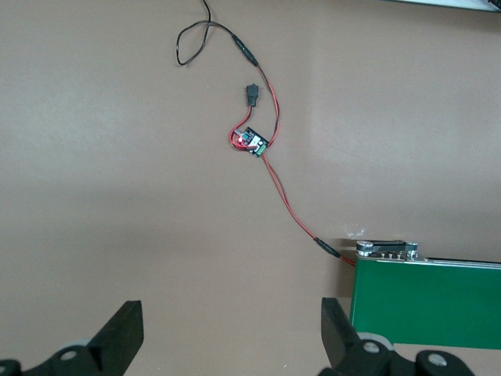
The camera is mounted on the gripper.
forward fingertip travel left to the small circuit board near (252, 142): 39.8 cm
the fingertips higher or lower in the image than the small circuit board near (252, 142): lower
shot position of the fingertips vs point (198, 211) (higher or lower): lower
